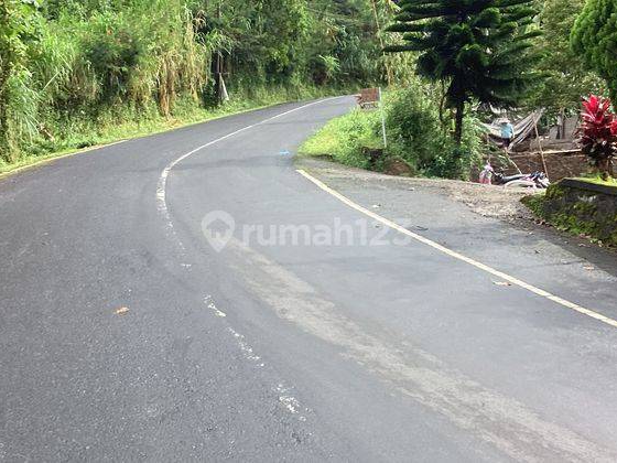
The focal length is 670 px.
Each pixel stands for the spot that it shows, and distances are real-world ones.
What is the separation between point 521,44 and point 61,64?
14.3m

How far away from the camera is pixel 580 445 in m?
3.86

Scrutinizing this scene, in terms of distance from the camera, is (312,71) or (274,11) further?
(312,71)

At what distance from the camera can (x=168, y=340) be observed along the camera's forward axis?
5.29 metres

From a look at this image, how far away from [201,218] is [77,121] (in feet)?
52.6

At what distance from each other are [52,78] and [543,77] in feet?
48.3

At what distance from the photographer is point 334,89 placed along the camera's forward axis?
56258mm

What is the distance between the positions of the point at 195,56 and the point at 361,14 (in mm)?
24040

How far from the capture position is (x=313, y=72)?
5400 centimetres

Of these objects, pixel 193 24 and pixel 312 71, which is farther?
pixel 312 71

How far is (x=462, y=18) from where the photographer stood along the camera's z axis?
1597 centimetres

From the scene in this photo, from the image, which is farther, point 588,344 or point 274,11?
point 274,11

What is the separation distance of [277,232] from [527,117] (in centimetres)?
2138

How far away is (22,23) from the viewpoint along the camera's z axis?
15.9 metres

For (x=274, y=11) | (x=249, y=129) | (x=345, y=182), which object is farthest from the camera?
(x=274, y=11)

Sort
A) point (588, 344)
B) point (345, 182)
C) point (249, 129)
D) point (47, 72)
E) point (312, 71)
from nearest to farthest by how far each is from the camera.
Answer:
point (588, 344) → point (345, 182) → point (47, 72) → point (249, 129) → point (312, 71)

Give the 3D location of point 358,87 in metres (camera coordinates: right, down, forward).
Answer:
(4.40, -12.63, 58.45)

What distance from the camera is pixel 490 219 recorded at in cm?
1031

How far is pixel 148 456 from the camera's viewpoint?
3.68 metres

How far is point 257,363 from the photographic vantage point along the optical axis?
16.0 ft

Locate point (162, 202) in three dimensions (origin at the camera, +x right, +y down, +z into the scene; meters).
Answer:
(-2.43, -0.48, 11.05)

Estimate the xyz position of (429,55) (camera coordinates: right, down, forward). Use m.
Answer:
(2.96, -4.32, 16.37)

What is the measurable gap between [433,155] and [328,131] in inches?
245
